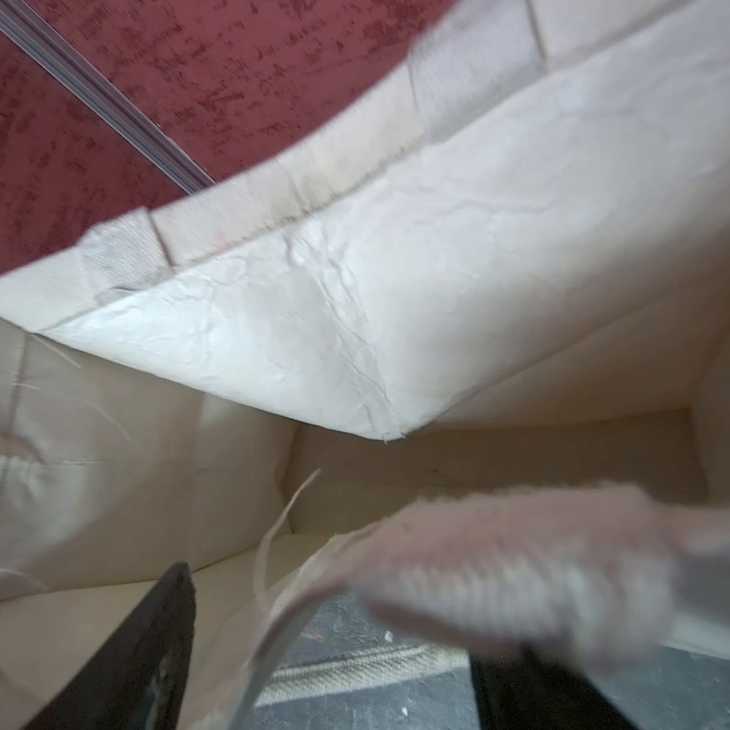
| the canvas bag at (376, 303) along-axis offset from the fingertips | 0.11 meters |
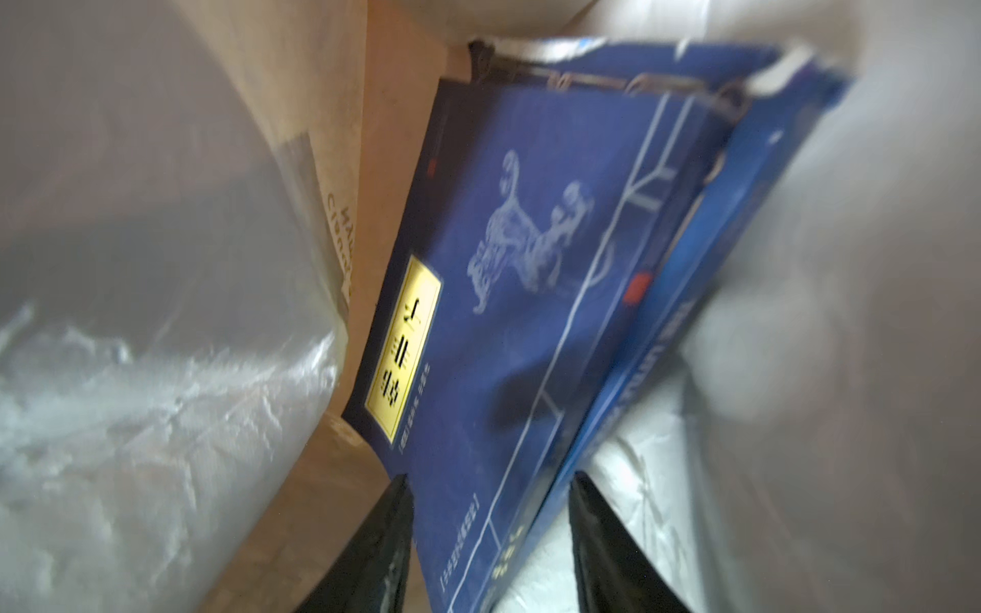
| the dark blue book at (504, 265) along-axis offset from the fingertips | 0.03 meters |
